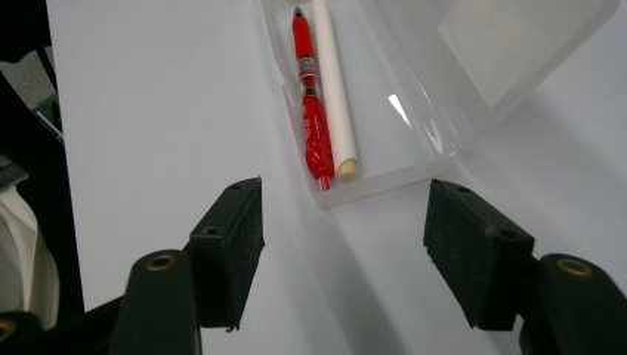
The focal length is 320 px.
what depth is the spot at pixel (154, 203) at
Roughly 188 mm.
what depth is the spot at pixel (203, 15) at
Roughly 260 mm.
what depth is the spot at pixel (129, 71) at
Roughly 245 mm.
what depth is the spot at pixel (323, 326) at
Roughly 144 mm.
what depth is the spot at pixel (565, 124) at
Roughly 166 mm.
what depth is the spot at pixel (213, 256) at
Roughly 70 mm.
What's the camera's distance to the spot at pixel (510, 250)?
Roughly 68 mm.
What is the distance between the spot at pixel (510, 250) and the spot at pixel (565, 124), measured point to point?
Roughly 139 mm.
